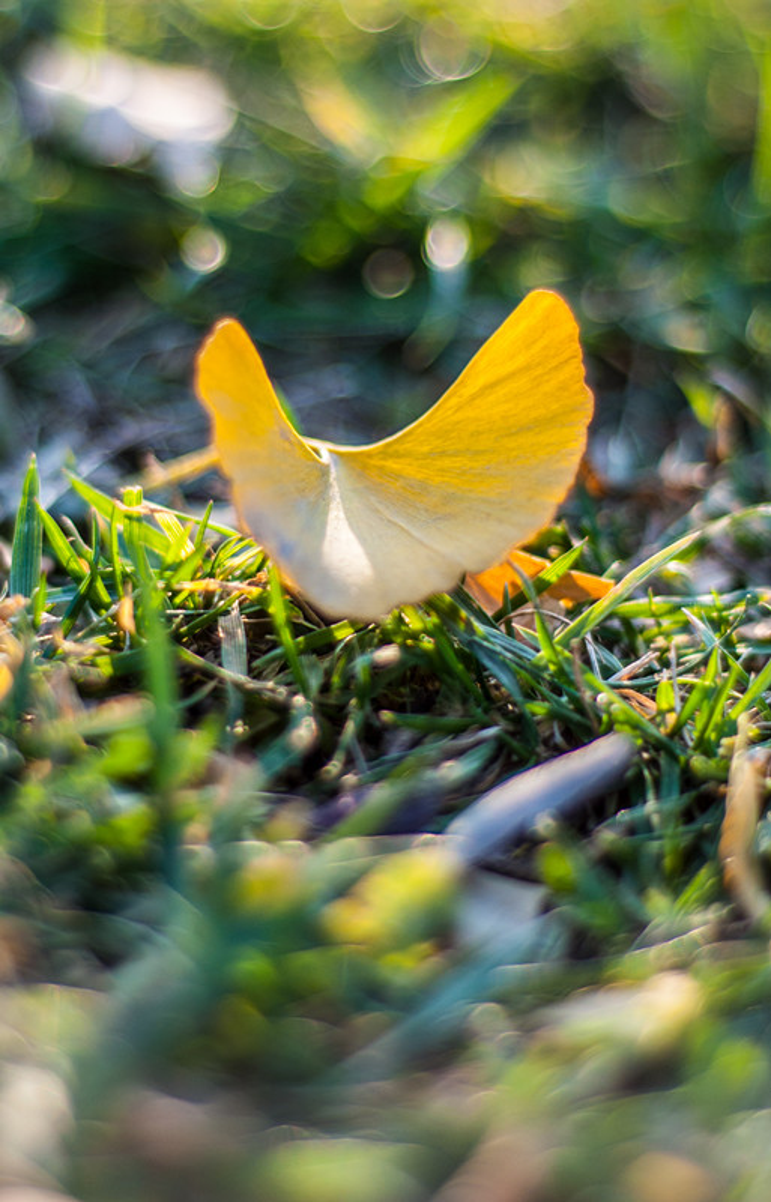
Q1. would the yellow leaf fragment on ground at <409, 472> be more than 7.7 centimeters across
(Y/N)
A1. N.

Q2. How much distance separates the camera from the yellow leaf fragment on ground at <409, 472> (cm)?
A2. 23.0 centimeters.

